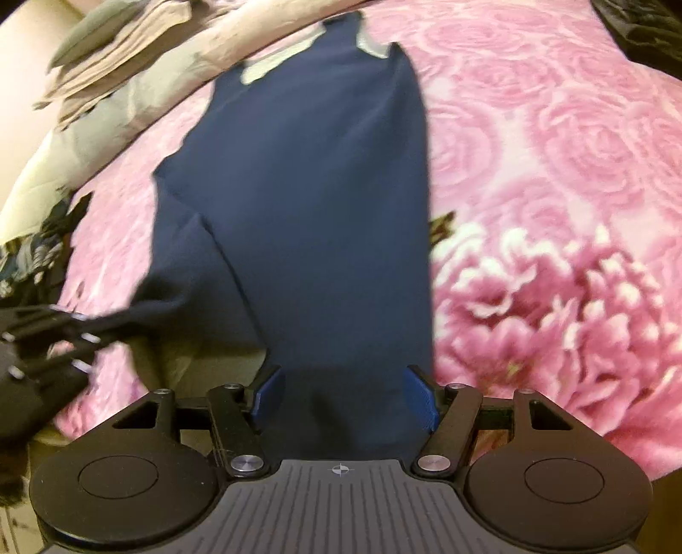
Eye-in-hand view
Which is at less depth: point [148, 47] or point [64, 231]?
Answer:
Point [148, 47]
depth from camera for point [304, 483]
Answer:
0.05 meters
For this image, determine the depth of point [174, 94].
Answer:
0.59 meters
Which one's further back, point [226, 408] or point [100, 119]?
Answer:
Point [100, 119]
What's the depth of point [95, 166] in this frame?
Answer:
0.73 meters
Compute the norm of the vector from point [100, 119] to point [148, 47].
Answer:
0.25 meters
